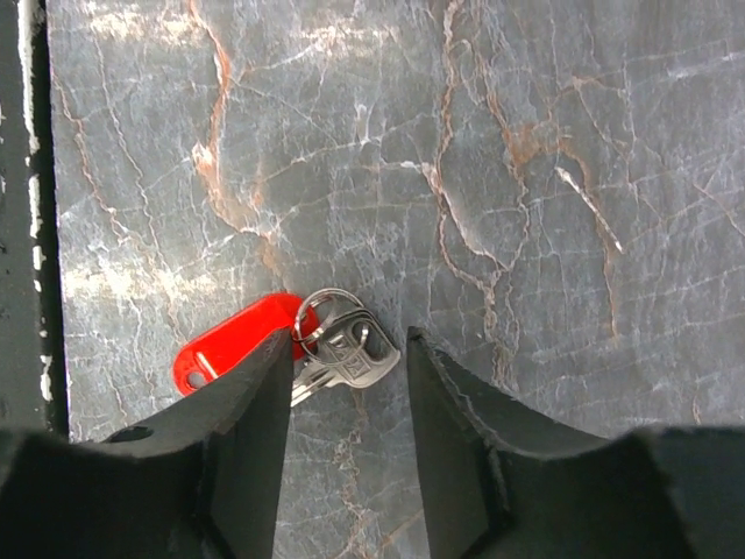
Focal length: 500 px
[request] A crop window is centered on the red key at pixel (214,352). To re-center it on the silver key at pixel (341,366), which way should it slide, left or right?
[reply] right
[request] Imagine wiping the image blank with a sideways stroke beginning at the left border. Does the red key at pixel (214,352) vanish ahead of the centre point?
[reply] yes
